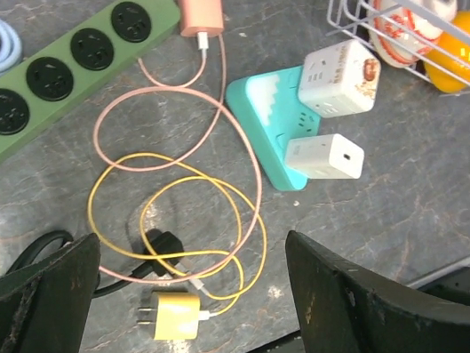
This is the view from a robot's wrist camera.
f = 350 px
Q: Horizontally in the camera view, the space between the yellow charger at column 173, row 316 and the teal triangular socket block at column 262, row 108 lies on which side of the yellow charger at column 173, row 316, right or left?
(1) left
(2) right
A: 2
Q: Which side of the yellow charger at column 173, row 316, right or left in the camera view, faces away from the teal triangular socket block at column 262, row 108?
(1) right
(2) left
A: 2
